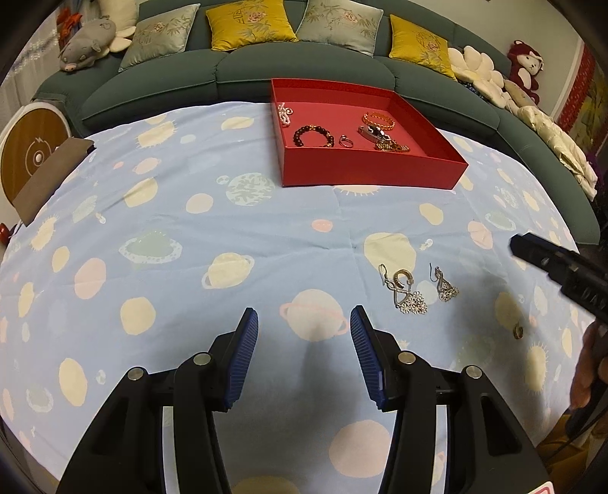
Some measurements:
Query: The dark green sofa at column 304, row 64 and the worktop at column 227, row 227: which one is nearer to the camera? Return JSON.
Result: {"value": "worktop"}
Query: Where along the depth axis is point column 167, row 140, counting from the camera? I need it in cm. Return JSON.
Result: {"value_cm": 28}
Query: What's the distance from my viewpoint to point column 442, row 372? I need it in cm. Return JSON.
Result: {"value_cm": 7}
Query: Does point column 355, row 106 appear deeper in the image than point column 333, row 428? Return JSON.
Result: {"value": true}
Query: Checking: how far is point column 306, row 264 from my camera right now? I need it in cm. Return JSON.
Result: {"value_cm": 20}
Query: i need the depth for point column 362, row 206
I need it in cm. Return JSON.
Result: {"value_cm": 24}
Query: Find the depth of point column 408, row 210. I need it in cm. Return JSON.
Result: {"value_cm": 24}
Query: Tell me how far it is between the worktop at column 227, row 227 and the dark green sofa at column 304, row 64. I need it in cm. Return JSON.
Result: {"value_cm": 82}
